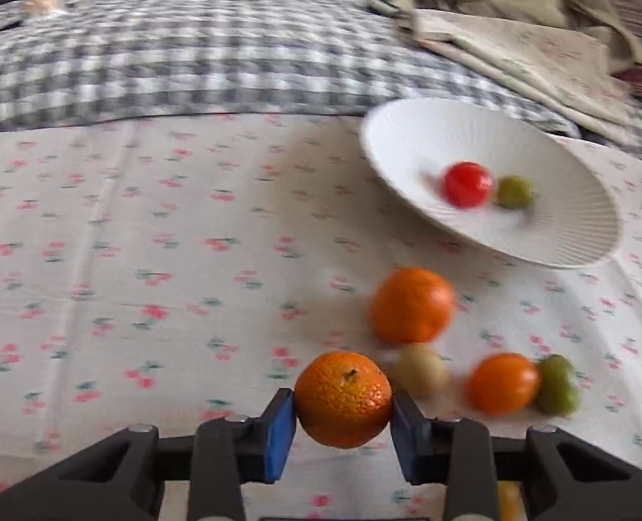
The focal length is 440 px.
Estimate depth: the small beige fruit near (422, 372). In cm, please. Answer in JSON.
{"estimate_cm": 20.1}
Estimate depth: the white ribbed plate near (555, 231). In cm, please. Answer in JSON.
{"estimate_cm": 30.1}
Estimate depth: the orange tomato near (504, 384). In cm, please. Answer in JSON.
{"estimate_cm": 19.8}
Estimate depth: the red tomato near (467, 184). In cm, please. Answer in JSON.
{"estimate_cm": 30.9}
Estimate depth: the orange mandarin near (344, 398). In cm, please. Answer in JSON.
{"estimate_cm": 12.6}
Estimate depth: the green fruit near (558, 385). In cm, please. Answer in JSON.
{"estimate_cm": 20.0}
